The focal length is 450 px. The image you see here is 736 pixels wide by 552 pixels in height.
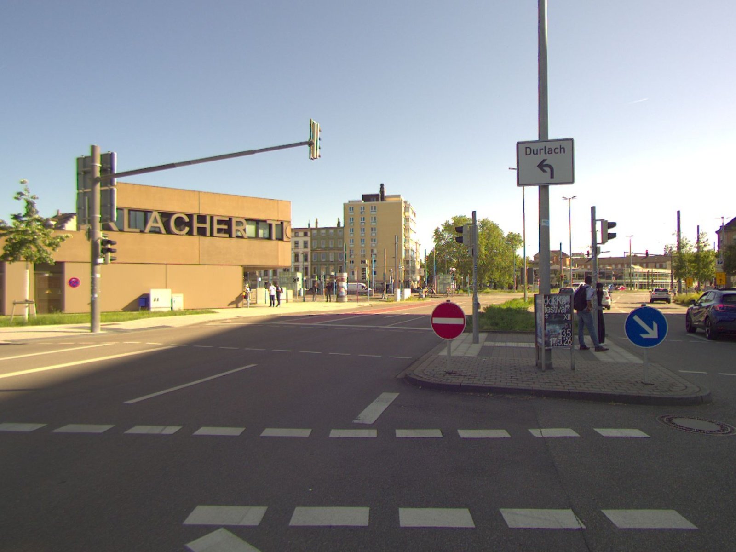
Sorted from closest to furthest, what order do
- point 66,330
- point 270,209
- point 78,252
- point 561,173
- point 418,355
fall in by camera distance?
point 561,173, point 418,355, point 66,330, point 78,252, point 270,209

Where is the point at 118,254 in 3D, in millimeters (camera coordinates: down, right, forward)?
(-1242, -14901, 28045)

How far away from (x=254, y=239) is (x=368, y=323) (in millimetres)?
17861

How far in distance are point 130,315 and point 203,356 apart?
13661mm

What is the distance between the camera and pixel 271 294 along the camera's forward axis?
114 ft

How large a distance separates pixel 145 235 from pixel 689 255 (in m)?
42.8

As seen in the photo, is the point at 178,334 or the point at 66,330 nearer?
the point at 178,334

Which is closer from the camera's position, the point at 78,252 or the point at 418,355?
the point at 418,355

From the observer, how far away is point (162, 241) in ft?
96.1

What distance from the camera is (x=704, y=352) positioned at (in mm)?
10250

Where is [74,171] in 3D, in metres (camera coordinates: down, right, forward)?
(-3.66, -10.62, 17.13)

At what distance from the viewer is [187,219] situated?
30332 mm

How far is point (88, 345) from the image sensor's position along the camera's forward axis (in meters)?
10.7

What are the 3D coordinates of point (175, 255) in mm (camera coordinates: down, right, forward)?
(-1250, -12234, 29746)

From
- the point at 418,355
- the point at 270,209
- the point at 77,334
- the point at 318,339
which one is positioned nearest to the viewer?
the point at 418,355

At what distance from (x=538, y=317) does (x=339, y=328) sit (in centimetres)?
860

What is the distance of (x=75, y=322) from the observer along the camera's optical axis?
1771 cm

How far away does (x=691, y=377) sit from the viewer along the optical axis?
7.11 metres

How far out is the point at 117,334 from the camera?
13408mm

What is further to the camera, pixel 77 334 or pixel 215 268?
pixel 215 268

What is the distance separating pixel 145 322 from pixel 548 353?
49.5ft

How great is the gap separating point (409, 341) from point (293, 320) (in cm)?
730

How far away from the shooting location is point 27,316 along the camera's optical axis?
63.2 feet
